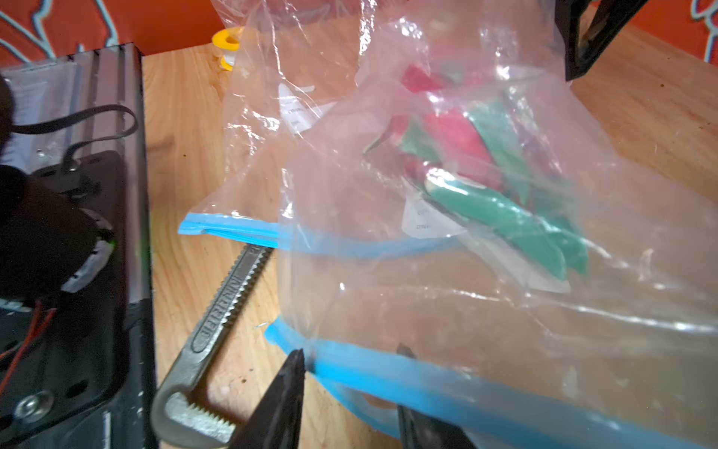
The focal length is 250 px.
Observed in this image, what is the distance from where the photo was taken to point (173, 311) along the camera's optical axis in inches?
6.83

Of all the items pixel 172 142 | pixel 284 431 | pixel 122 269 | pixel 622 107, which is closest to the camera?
pixel 284 431

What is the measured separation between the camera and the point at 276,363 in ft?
0.519

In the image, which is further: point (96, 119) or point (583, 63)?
point (96, 119)

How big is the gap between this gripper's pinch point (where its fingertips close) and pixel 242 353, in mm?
101

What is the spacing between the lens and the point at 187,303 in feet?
0.578

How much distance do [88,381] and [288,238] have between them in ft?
0.448

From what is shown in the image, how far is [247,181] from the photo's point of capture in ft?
0.745

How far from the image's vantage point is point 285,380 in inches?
3.03

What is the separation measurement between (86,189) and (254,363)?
20.2 centimetres

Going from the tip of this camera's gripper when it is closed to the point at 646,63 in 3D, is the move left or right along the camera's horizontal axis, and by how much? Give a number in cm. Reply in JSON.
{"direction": "right", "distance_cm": 41.4}

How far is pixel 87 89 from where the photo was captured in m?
0.300

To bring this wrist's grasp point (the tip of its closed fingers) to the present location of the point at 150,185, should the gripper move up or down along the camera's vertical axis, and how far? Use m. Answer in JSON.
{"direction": "up", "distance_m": 0.080}

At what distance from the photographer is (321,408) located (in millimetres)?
147

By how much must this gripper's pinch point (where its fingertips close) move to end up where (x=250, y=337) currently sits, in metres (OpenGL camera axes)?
(-0.067, -0.022, -0.070)

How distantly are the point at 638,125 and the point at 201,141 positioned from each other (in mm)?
481

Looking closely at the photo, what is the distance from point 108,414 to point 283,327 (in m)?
0.105

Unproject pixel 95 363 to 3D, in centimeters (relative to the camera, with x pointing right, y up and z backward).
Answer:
(-15.3, -8.1, -15.0)

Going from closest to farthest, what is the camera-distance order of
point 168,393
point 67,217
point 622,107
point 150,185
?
point 168,393
point 67,217
point 150,185
point 622,107

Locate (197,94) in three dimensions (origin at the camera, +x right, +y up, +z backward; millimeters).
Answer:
(-182, 138, -297)

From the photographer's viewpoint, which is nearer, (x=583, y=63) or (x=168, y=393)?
(x=168, y=393)

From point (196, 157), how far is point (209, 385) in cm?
18.9

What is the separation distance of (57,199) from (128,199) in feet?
0.217

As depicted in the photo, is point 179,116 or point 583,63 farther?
point 179,116

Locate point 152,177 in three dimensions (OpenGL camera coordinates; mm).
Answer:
(-186, 36, -234)

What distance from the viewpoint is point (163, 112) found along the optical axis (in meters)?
0.281

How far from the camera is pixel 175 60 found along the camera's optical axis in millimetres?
333
